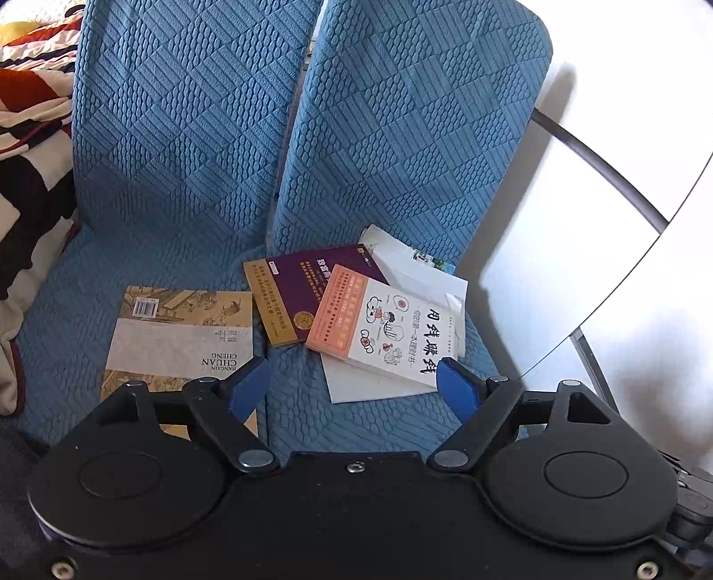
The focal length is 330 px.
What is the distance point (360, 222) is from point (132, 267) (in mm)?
381

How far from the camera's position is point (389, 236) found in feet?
1.958

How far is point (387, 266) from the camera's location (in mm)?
584

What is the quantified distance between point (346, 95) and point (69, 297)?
1.545 feet

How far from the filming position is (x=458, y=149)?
0.473m

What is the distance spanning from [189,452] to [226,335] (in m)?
0.364

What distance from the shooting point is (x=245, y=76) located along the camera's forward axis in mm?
368

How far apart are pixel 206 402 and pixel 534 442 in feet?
0.278

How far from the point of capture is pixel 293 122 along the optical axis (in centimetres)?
42.0

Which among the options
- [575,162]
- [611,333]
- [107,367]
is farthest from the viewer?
[575,162]

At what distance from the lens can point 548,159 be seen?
52.0 cm

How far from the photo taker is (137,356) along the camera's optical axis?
333 millimetres

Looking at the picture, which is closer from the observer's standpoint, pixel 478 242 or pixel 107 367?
pixel 107 367

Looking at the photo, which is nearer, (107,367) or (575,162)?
(107,367)

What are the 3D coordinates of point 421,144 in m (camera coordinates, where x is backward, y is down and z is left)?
(-0.457, -0.203, -0.097)

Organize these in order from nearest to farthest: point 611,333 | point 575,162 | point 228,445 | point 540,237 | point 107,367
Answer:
point 228,445
point 107,367
point 611,333
point 575,162
point 540,237

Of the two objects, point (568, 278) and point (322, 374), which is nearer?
point (322, 374)

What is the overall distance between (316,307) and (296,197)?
15.7cm

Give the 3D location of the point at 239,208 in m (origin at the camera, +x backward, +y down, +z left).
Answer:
(-0.490, -0.117, 0.178)

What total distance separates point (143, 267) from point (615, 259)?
713mm

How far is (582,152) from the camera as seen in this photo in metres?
0.451

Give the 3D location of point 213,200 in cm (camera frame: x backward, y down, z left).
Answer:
(-47.8, -12.8, 21.9)

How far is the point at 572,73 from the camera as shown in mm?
435
